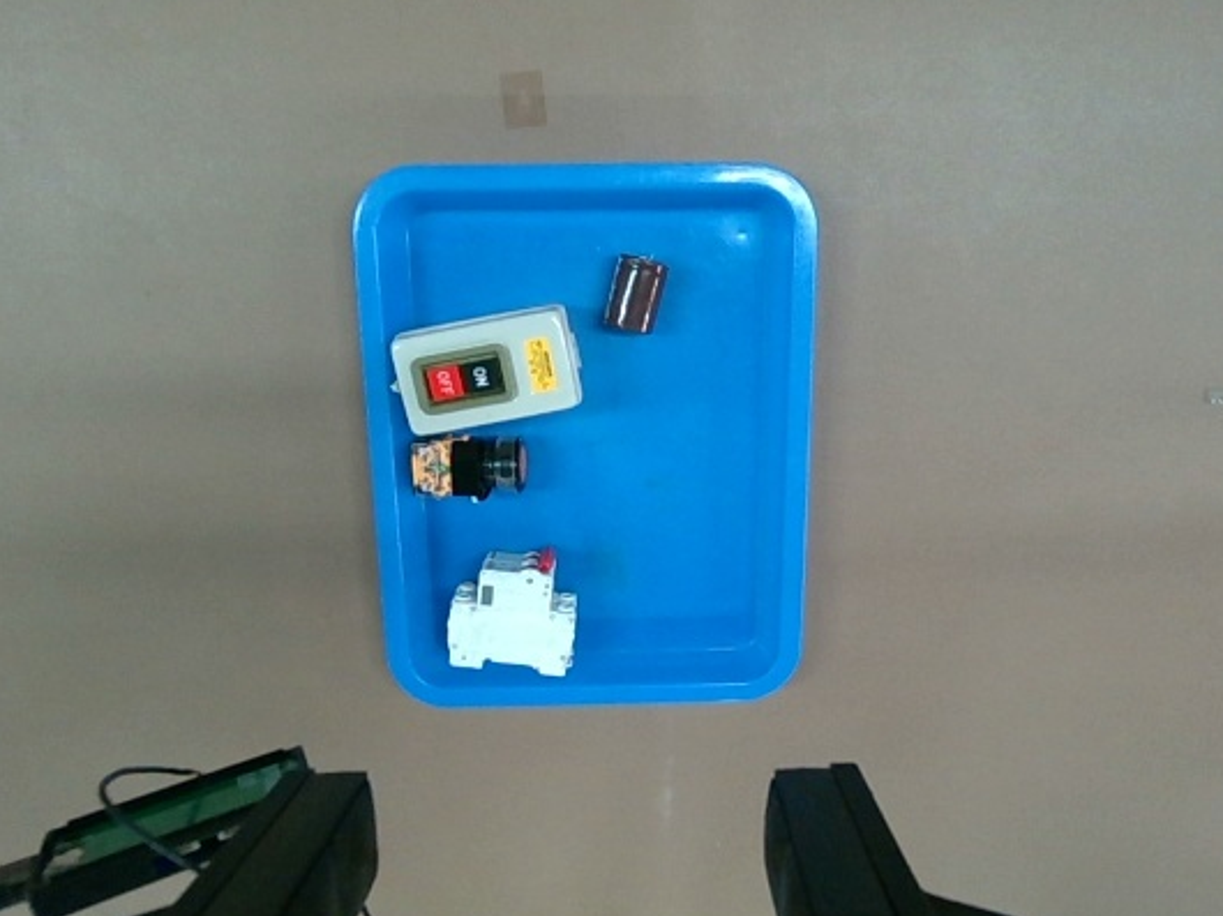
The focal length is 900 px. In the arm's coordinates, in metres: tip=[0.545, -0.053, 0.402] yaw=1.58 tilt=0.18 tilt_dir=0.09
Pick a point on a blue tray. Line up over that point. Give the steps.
Blue tray: at (663, 492)
Spot straight below the gripper: (601, 403)
Offset right in the picture ≈ 0.038 m
Offset up in the picture ≈ -0.058 m
Picture right, in the arm's axes = (cos(yaw), sin(yaw)) = (cos(1.58), sin(1.58)) = (-0.009, 1.000)
Picture up, in the arm's axes = (-sin(yaw), cos(yaw)) = (-1.000, -0.009)
Move = offset right × picture right + offset up × picture up = 0.038 × (-0.009, 1.000) + (-0.058) × (-1.000, -0.009) = (0.058, 0.039) m
Target = tip + move = (0.545, -0.053) + (0.058, 0.039) = (0.603, -0.014) m
Length of the move = √(0.058² + 0.039²) = 0.070 m
Lined up to begin with (within 0.02 m)? 0.070 ≥ 0.02, so no
